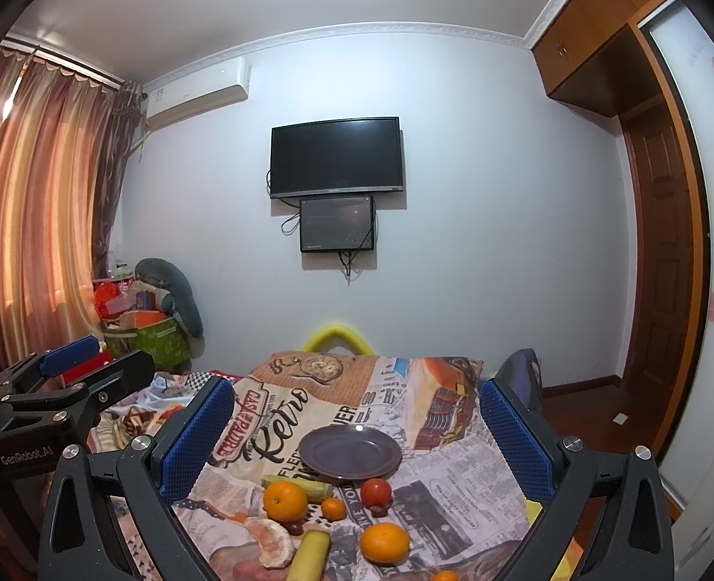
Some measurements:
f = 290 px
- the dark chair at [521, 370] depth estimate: 1.38 metres
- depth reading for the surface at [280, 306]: 1.66 metres
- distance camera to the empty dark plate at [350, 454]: 0.50 metres
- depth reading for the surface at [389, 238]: 1.56 metres
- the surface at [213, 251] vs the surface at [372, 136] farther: The surface at [213, 251]
